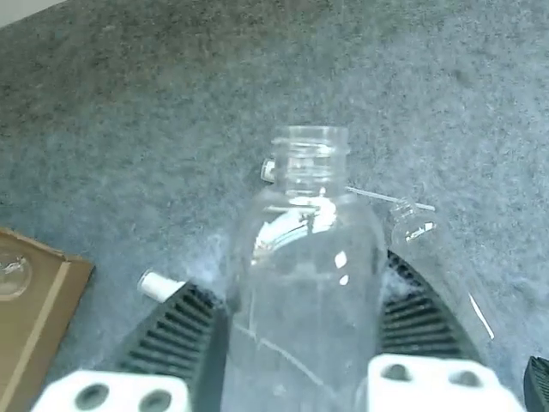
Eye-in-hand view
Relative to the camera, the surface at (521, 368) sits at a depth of 11.2 inches.
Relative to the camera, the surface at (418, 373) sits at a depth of 2.9 inches.
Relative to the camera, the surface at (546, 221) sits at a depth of 12.1 inches.
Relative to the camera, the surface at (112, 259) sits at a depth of 11.8 inches.
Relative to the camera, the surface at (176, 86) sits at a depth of 13.0 inches.
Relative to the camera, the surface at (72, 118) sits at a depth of 12.8 inches.
